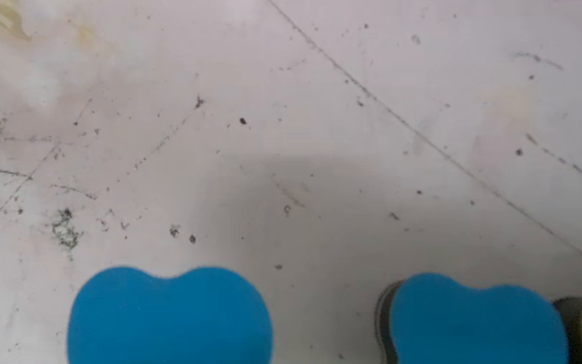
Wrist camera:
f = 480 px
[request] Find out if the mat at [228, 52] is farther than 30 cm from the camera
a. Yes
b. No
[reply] b
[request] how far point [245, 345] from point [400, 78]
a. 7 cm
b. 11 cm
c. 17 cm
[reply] b
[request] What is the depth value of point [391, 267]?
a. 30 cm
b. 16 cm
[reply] b
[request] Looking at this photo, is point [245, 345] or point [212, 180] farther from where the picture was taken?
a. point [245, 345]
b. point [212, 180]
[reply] b
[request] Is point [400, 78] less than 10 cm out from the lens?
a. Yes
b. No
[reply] b
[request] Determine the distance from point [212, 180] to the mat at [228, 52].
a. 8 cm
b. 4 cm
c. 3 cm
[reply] b
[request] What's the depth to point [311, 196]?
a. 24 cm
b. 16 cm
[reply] b
